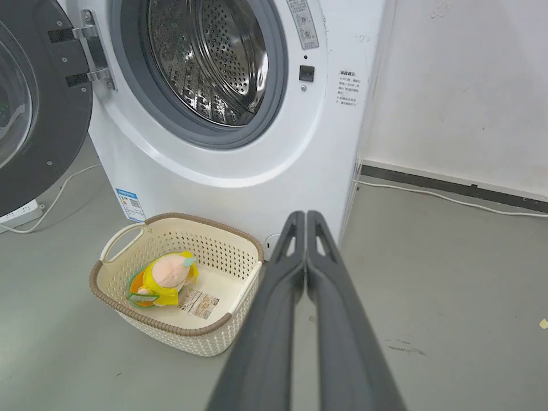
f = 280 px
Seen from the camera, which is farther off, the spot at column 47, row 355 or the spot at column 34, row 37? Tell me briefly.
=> The spot at column 47, row 355.
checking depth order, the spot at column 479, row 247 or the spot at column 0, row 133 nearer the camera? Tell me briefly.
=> The spot at column 0, row 133 is closer.
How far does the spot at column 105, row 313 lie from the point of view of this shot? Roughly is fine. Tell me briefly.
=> It's roughly 65 centimetres from the lens.
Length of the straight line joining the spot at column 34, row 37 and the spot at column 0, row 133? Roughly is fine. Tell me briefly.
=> The distance is about 17 centimetres.
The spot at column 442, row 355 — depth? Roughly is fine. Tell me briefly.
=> The camera is 55 centimetres from the spot at column 442, row 355.
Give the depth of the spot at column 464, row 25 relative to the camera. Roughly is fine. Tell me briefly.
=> That's 67 centimetres.
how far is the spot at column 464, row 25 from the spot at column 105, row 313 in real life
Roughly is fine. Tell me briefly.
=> 113 centimetres or so.
